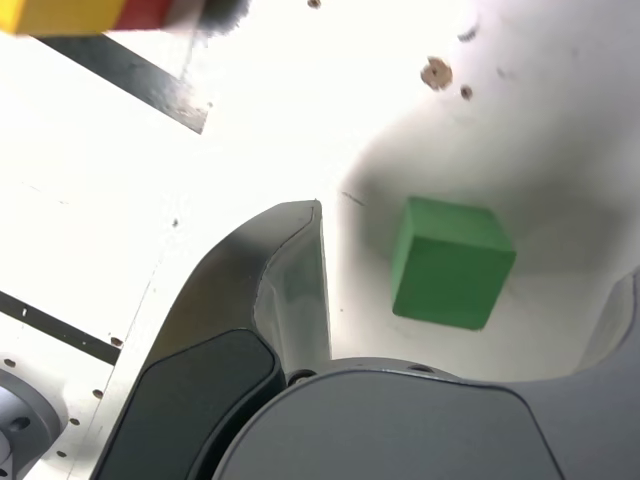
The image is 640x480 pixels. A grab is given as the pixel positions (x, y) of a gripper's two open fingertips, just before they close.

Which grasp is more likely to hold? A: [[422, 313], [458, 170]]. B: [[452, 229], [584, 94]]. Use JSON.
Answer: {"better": "A", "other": "finger_hits_object"}

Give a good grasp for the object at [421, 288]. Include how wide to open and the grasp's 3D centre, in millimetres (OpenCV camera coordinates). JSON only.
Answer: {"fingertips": [[412, 320], [477, 158]], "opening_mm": 89, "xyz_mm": [58, 4, 182]}

